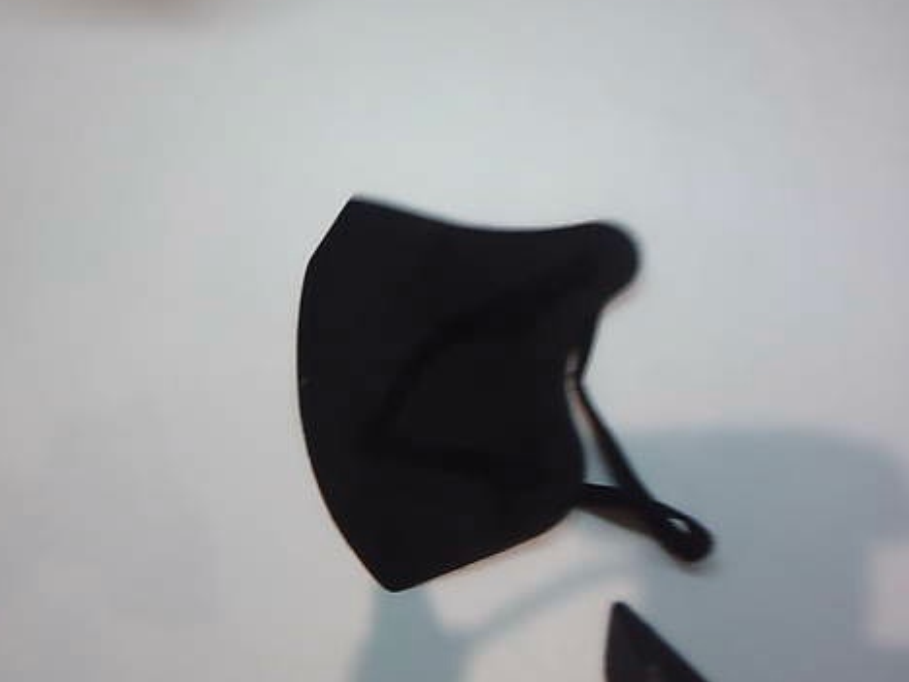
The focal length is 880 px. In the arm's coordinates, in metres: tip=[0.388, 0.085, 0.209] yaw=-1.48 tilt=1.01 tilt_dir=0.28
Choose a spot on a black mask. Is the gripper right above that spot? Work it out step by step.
Black mask: at (445, 335)
Where the gripper would land: (482, 667)
Gap right in the image ≈ -0.005 m
Gap up in the image ≈ 0.096 m
Image right, in the arm's axes = (cos(yaw), sin(yaw)) = (cos(-1.48), sin(-1.48)) = (0.091, -0.996)
Image up, in the arm's axes = (-sin(yaw), cos(yaw)) = (0.996, 0.091)
Move = gap right × image right + gap up × image up = -0.005 × (0.091, -0.996) + 0.096 × (0.996, 0.091) = (0.095, 0.014) m
Target = tip + move = (0.388, 0.085) + (0.095, 0.014) = (0.483, 0.099) m
Distance to move = √(0.095² + 0.014²) = 0.096 m
Lined up (within 0.02 m)? 0.096 ≥ 0.02, so no
